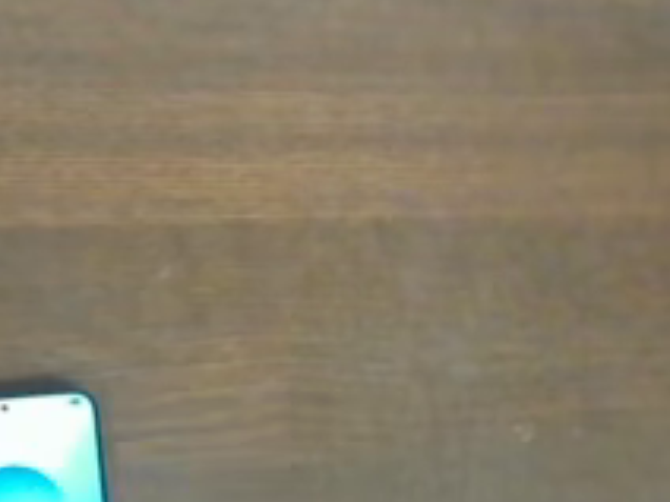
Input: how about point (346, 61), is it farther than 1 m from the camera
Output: No.
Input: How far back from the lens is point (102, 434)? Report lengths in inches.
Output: 16.1 in.
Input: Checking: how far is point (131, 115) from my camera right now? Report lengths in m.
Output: 0.450 m.
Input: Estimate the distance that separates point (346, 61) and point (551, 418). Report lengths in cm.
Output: 19.2 cm.
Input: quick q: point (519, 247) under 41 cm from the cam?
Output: No.
